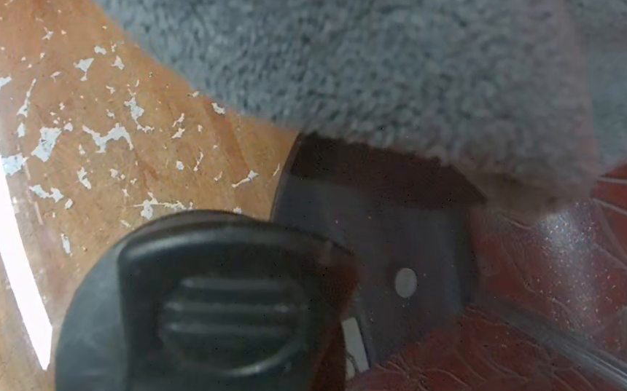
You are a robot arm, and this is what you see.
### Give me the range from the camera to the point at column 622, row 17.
Approximately 15.3 cm.

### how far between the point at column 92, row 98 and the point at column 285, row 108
About 26.1 cm.

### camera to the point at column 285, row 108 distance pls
Estimated at 10.6 cm.

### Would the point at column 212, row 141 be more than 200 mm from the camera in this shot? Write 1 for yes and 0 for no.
1

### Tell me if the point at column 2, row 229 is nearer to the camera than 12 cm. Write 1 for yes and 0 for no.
0

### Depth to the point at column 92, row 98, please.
That's 31.6 cm.

